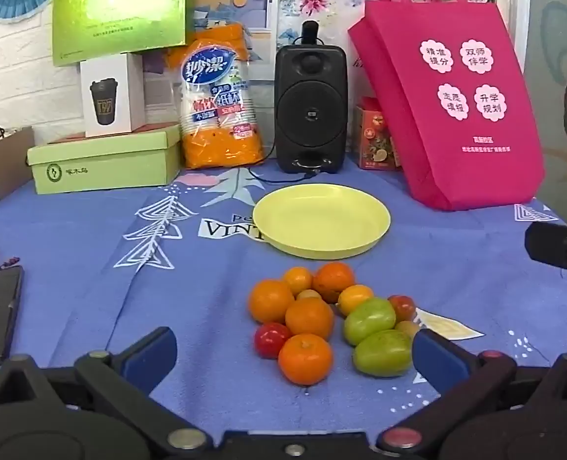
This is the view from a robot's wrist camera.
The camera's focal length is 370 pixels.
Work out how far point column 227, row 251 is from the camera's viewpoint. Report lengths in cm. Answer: 43.3 centimeters
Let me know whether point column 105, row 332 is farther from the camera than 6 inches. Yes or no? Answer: yes
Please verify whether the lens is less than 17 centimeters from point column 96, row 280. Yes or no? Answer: no
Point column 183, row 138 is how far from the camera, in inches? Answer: 25.7 inches
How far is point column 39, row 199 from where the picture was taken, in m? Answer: 0.566 meters
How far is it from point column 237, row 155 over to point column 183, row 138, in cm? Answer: 10.9 centimeters
